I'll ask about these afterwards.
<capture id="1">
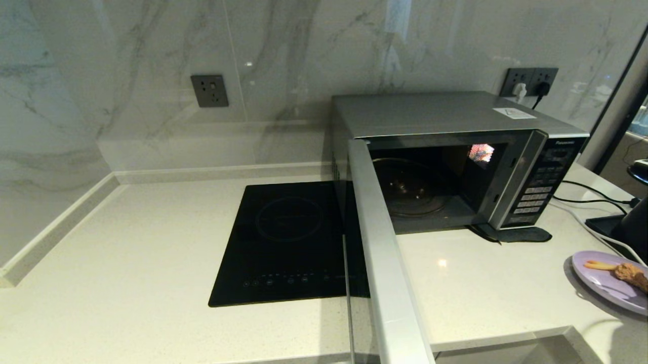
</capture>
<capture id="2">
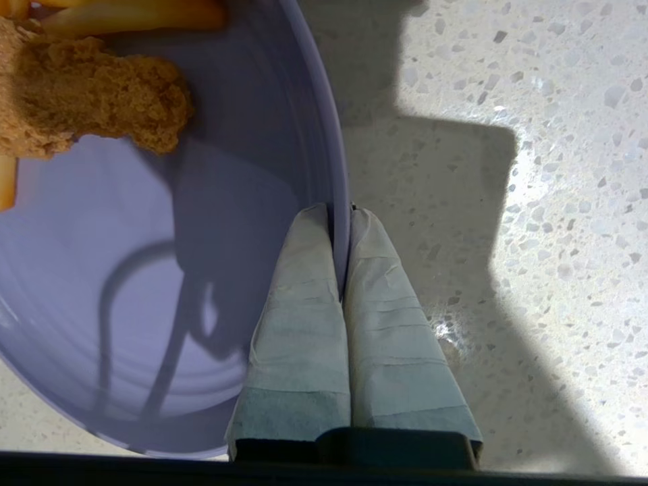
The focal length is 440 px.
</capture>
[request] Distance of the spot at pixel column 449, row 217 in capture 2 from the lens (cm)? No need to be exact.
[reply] 17cm
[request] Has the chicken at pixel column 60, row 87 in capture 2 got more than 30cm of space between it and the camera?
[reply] no
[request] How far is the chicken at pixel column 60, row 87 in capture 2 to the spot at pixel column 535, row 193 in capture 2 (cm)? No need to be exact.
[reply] 17cm
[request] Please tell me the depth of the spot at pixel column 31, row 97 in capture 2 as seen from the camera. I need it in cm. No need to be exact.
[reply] 14cm
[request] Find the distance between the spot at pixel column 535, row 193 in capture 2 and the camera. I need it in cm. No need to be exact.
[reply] 16cm
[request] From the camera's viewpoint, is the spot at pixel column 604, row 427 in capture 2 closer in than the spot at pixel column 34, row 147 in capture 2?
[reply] no
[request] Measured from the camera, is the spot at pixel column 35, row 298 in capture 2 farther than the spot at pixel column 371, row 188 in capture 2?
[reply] yes
